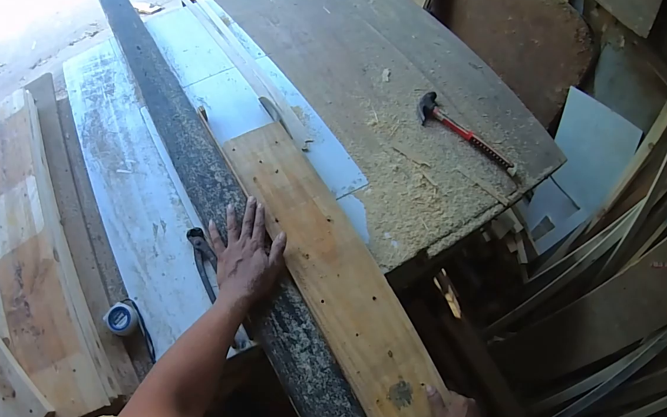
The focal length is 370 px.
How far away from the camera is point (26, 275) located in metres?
0.438

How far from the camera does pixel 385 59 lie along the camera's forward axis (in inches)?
35.20

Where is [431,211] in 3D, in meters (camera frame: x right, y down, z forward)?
(0.193, 0.002, 0.703)

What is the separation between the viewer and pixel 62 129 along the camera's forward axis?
697mm

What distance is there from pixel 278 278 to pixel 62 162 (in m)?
0.559

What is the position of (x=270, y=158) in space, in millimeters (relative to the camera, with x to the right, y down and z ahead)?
(-116, -96, 682)

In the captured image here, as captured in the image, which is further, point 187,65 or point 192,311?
point 187,65

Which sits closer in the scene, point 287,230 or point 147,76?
point 287,230

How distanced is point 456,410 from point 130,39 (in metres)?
1.133

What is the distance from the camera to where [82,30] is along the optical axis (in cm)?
211.1

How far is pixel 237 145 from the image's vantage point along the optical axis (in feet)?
2.249

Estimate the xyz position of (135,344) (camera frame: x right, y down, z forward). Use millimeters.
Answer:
(-323, 225, 515)

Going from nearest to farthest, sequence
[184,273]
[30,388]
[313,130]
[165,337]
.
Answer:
[30,388] < [165,337] < [184,273] < [313,130]

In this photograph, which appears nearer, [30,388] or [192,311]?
[30,388]

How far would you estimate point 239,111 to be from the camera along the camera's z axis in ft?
2.456

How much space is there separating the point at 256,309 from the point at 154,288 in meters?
0.187

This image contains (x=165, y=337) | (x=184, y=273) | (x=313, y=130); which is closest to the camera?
(x=165, y=337)

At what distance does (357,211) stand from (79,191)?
0.566 meters

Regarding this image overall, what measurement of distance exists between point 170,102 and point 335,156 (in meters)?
0.368

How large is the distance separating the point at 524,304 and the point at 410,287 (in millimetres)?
481

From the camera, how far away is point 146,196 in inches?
24.92

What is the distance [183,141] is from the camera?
2.215 feet

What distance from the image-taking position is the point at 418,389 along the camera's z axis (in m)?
0.527
